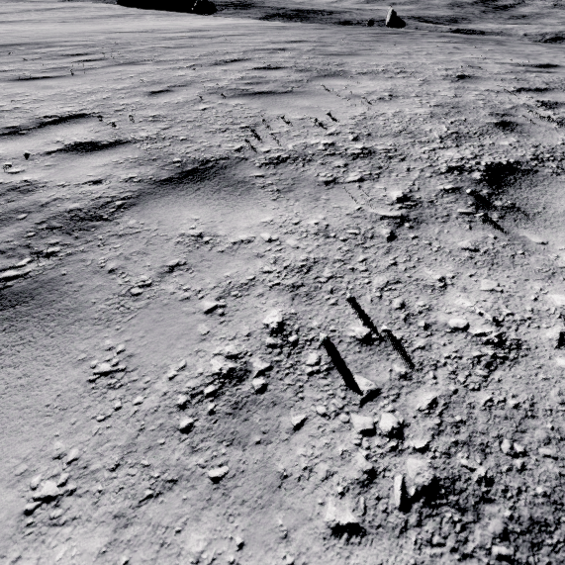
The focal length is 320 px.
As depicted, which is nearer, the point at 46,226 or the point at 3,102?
the point at 46,226

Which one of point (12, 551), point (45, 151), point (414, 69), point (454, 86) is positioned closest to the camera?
point (12, 551)

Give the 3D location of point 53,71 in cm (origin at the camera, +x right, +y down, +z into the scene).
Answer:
(-421, -387, 565)

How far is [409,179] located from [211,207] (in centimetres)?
139

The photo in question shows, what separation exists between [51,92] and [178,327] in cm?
500

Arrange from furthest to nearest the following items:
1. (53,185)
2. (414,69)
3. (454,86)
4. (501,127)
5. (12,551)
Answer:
(414,69) > (454,86) > (501,127) > (53,185) > (12,551)

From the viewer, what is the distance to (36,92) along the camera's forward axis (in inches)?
170

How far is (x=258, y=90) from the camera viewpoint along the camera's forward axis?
4277mm

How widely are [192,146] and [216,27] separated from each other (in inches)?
613

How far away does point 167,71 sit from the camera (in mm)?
5362

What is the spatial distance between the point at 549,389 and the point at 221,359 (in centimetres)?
111

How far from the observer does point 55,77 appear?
5.18 meters

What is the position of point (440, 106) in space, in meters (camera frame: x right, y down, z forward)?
(1.83, -2.05, 3.67)

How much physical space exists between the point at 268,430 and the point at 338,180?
5.83ft

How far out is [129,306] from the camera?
4.41 ft

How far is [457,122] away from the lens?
3201 millimetres

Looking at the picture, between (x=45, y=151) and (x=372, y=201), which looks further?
(x=45, y=151)

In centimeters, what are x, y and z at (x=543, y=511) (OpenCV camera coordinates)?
(66, 58, 83)

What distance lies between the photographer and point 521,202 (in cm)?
200

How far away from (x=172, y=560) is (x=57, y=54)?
10.3 m

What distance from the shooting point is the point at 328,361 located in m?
1.15

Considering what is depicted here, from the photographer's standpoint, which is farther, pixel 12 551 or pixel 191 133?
pixel 191 133

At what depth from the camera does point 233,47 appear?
7.98 m
